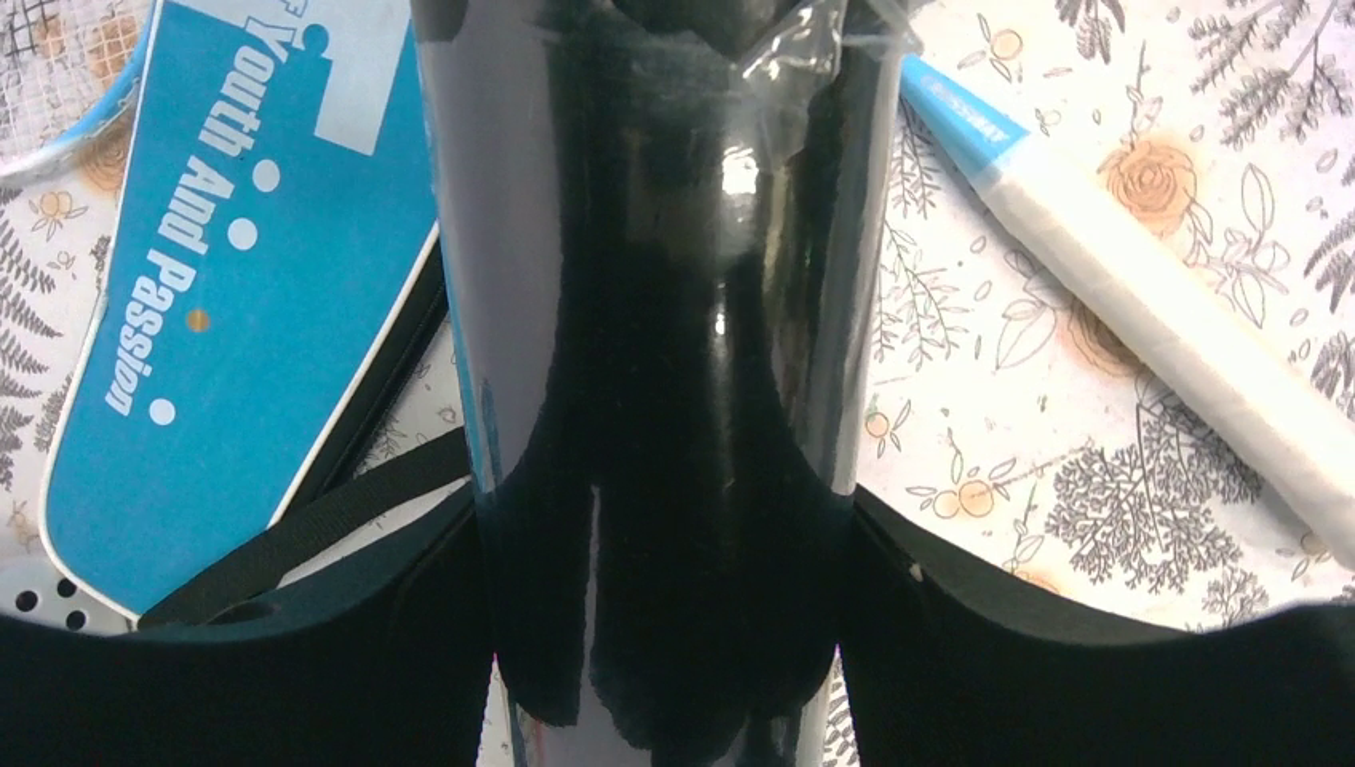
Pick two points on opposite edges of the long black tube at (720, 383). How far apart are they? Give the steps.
True size ≈ 5.8 cm
Edges: (462, 383), (862, 383)
Apparent size = 862 - 462 = 400 px
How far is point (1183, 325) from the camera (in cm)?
20.1
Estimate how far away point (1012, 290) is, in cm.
22.9
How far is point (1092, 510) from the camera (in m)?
0.230
